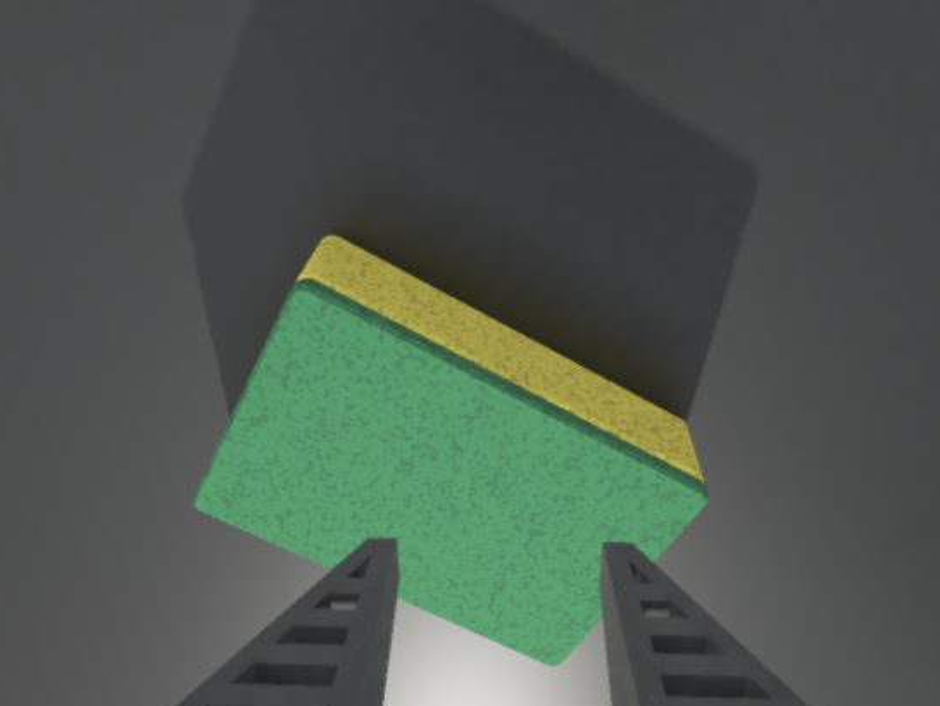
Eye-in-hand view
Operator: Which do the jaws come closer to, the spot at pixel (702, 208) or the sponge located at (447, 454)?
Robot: The sponge located at (447, 454)
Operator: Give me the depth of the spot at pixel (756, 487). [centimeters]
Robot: Approximately 24.3cm
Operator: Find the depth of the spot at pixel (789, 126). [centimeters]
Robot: Approximately 19.1cm
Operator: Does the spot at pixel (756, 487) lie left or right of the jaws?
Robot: Right
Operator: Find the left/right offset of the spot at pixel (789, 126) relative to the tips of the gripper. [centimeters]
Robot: Right 6.5cm
